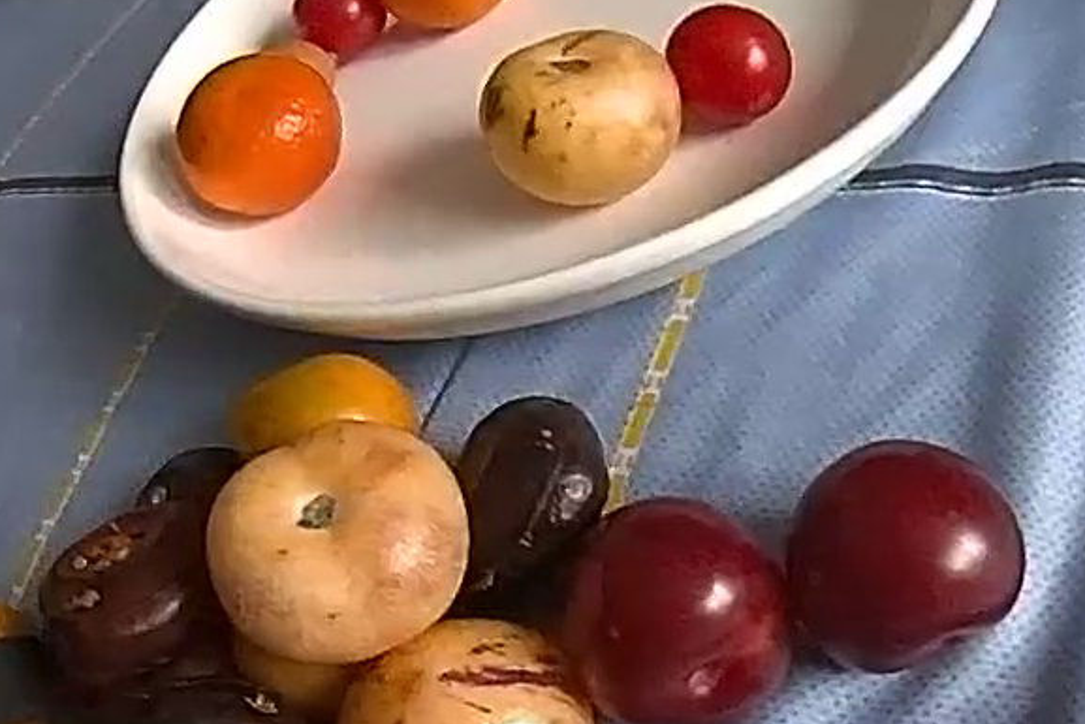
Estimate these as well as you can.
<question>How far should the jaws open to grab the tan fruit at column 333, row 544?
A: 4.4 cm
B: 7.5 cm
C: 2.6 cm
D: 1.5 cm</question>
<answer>A</answer>
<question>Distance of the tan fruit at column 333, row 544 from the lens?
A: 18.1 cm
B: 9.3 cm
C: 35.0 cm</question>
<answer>A</answer>
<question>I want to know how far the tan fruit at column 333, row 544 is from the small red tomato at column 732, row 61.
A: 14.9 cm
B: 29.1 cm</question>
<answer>A</answer>
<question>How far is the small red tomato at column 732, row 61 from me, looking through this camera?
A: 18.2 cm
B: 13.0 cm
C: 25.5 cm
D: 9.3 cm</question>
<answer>C</answer>
